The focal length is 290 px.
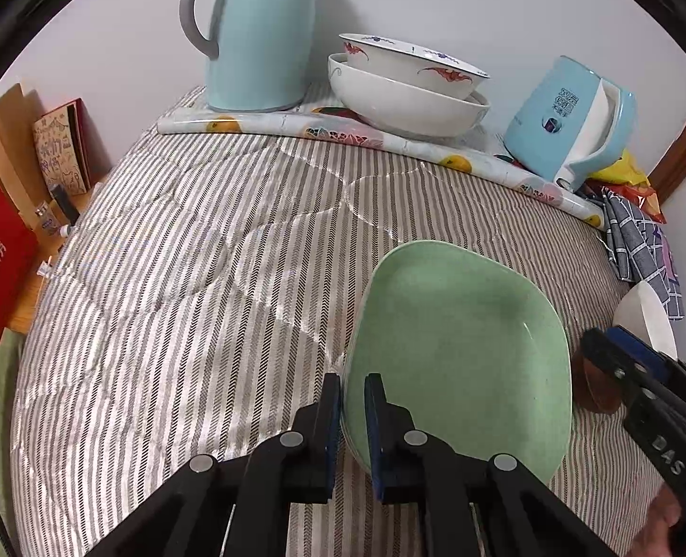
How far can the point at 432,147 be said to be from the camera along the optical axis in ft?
0.907

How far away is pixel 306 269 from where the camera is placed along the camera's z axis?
194 millimetres

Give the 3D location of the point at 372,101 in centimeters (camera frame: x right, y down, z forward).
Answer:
(2.7, -17.5, 24.9)

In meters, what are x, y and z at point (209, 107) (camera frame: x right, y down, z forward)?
(-0.166, -0.219, 0.293)

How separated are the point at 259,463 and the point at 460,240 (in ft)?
0.739

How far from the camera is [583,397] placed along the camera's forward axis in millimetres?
151

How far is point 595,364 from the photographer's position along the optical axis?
5.78 inches

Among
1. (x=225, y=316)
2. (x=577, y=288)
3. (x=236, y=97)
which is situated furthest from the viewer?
(x=236, y=97)

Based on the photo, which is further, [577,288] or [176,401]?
[577,288]

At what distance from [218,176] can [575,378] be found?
33.7cm

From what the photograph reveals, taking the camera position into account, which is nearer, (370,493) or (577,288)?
(370,493)

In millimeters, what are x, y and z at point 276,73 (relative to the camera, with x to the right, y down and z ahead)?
(-75, -233, 264)

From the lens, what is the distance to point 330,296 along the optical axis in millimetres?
185

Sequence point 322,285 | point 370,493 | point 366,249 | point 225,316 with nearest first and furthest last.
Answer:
point 370,493
point 225,316
point 322,285
point 366,249

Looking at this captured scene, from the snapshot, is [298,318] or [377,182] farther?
[377,182]

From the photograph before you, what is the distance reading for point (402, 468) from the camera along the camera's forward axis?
65mm

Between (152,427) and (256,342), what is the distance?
82mm

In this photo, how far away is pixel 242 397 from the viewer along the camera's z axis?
14.3 centimetres

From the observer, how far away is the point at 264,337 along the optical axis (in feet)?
0.538

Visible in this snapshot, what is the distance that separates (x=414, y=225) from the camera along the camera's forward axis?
234 mm

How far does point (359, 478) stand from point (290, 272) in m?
0.133

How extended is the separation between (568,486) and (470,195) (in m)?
0.287

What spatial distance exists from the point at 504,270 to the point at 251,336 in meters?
0.162
